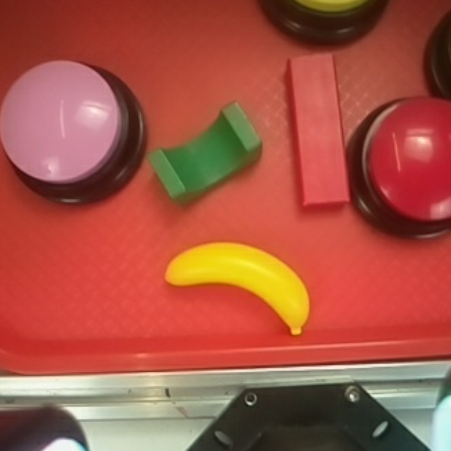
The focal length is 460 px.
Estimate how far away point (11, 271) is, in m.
0.281
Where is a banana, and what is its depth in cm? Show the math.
Pixel: (238, 278)
Edge pixels: (182, 253), (308, 305)
Apparent size = √((308 − 182)² + (305 − 253)²) = 136 px
Actual size ≈ 8.0 cm
Depth = focal length × actual size / apparent size = 460 × 8.0 / 136 = 27.1 cm
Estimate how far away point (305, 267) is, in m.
0.286
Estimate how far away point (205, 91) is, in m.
0.289
